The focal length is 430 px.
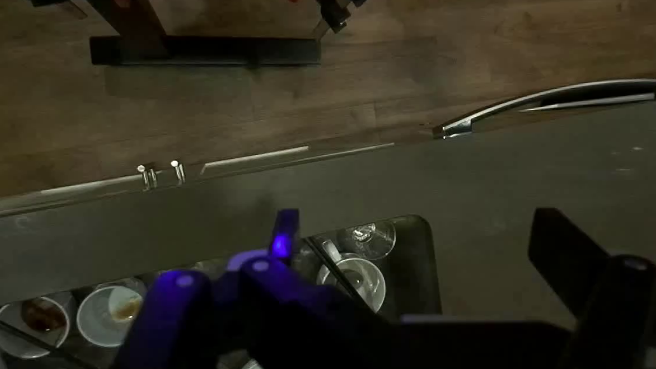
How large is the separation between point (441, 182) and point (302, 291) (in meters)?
0.50

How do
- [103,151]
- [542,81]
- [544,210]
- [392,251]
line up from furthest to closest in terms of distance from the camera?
1. [542,81]
2. [103,151]
3. [392,251]
4. [544,210]

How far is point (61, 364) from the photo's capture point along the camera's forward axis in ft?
2.03

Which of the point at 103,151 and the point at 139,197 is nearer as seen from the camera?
the point at 139,197

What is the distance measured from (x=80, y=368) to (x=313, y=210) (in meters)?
0.42

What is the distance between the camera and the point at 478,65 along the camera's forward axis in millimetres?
1600

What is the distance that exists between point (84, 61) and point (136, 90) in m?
0.16

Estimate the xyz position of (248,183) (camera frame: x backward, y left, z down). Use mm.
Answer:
(-521, 96, -2)

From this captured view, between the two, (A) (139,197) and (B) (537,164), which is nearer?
(A) (139,197)

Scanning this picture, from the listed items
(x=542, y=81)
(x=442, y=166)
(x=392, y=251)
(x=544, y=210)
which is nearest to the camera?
(x=544, y=210)

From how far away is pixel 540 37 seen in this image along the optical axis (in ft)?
5.41

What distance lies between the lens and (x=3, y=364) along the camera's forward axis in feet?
1.97

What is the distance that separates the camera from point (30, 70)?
1.29 meters

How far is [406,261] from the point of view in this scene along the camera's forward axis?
627 mm

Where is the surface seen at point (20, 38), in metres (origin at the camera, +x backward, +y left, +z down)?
(-1.281, 0.900, -0.427)

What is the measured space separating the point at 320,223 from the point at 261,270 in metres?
0.43

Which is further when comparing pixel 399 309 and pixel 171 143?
pixel 171 143

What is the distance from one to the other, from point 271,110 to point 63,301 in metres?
0.96

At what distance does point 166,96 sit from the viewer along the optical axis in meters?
1.37

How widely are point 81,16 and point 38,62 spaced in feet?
0.60

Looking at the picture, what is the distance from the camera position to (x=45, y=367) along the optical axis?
61.8 centimetres

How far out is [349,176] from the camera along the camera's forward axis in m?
0.55

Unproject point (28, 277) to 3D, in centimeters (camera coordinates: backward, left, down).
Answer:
(-47.6, 32.7, 10.1)
